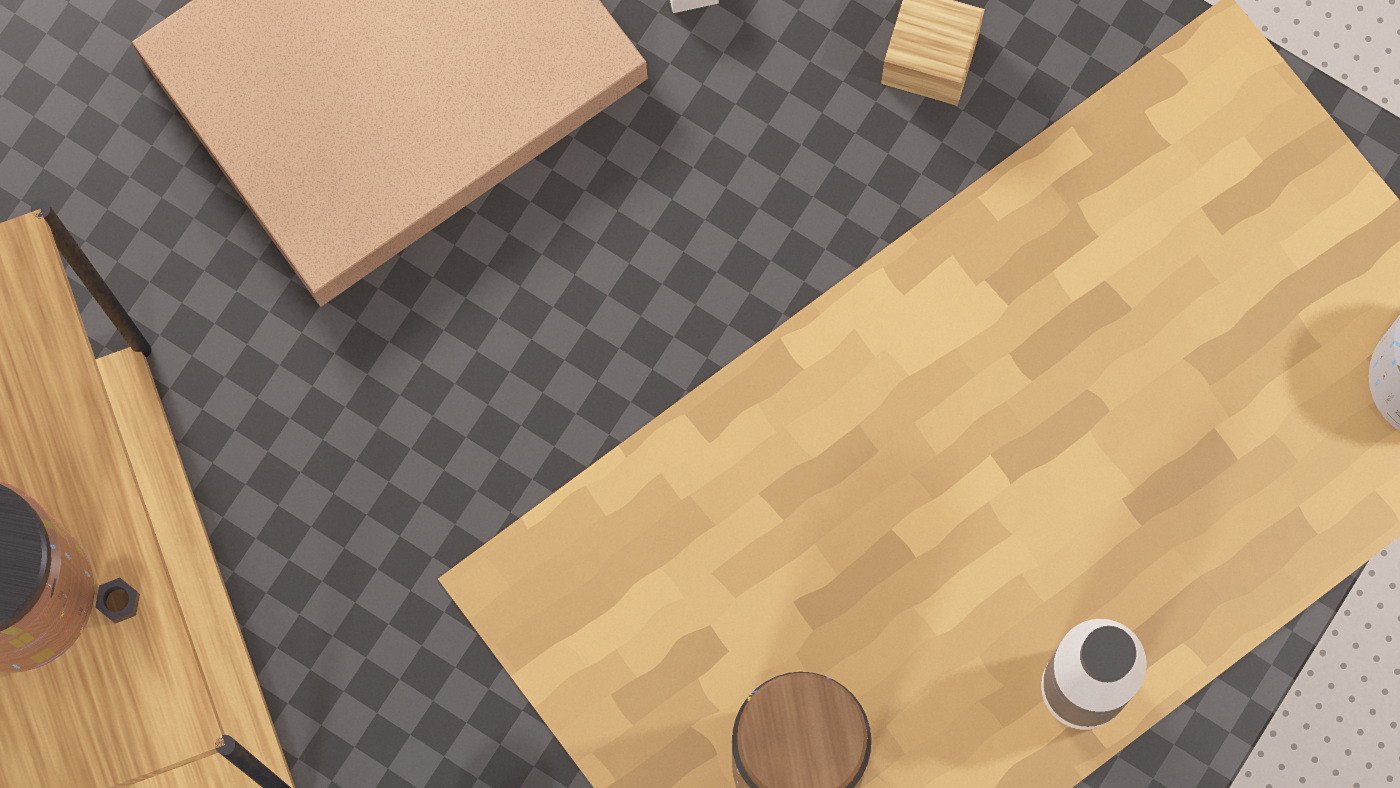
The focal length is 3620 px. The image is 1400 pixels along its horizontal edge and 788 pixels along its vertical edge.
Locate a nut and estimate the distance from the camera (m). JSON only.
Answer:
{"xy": [109, 589], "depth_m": 1.812}

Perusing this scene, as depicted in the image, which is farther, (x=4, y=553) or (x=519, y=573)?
(x=519, y=573)

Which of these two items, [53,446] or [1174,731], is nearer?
[53,446]

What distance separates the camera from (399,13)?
218.9 centimetres

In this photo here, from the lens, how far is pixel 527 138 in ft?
7.125

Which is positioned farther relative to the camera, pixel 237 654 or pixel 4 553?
pixel 237 654

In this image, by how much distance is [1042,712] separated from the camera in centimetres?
213.2

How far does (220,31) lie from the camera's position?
7.177 feet

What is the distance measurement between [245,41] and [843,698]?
55.5 cm

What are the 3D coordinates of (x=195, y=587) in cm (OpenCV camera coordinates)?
(-29.8, 11.4, 213.7)

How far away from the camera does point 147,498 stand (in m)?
2.148

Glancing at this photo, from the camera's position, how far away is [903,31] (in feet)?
7.122

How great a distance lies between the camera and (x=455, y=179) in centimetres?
216.7

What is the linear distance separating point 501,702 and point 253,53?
16.50 inches

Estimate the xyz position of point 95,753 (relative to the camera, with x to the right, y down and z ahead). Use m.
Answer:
(-0.301, 0.179, 1.803)

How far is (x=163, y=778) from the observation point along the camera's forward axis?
211.4 centimetres

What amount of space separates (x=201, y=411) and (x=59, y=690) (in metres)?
0.392

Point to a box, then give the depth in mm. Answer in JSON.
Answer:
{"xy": [380, 109], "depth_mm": 2176}

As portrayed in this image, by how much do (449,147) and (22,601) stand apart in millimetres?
557
